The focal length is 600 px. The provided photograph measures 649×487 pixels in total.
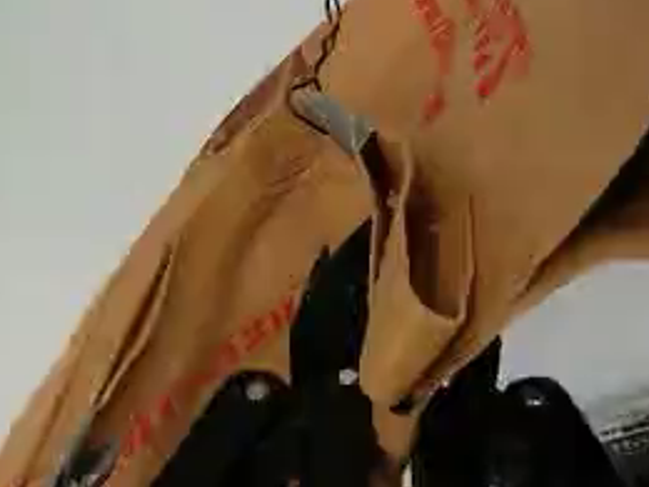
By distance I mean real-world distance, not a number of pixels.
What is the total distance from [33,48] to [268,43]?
1.312 ft

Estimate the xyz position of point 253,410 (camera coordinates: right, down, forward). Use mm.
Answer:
(-14, 33, 131)

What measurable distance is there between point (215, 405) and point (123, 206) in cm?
91.0

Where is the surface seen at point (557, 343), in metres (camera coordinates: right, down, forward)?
(0.328, 0.138, 0.844)

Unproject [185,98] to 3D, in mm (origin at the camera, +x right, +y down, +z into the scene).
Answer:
(-218, -230, 942)

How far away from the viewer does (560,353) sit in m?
0.84

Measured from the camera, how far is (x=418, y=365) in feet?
0.43

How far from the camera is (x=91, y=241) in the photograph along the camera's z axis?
3.301 feet

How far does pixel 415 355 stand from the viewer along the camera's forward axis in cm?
13.2

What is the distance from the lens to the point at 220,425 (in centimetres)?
12.8

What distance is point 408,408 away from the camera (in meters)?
0.13

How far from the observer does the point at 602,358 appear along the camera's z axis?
2.729ft

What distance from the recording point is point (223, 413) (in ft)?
0.42

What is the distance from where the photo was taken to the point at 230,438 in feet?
0.41
